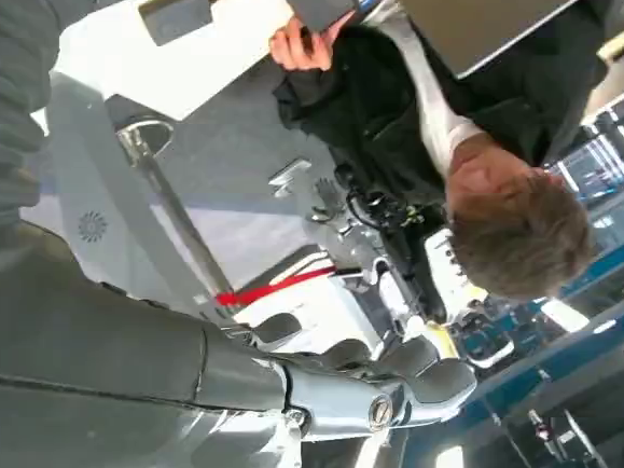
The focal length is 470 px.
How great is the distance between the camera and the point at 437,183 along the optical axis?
2.820 feet

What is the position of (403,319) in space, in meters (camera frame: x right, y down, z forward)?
(0.397, 0.369, 1.983)

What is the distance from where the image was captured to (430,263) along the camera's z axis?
6.609 feet

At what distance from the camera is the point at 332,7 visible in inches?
24.31

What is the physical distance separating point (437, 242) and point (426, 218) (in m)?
0.190

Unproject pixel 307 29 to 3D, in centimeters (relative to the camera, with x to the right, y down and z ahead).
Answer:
(-0.5, -28.0, 63.9)

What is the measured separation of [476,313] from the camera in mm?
2043

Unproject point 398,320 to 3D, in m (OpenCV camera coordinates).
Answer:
(0.372, 0.371, 1.971)

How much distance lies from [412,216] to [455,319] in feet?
1.727

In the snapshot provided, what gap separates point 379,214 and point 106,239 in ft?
3.920

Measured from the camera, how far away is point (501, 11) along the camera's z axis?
1.096 ft

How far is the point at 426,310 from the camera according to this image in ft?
6.546

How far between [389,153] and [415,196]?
109 mm

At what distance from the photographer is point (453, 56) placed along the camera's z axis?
342 mm

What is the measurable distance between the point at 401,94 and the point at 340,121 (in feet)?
0.408

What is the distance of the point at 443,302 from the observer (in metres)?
1.977

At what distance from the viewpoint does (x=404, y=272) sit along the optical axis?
81.02 inches
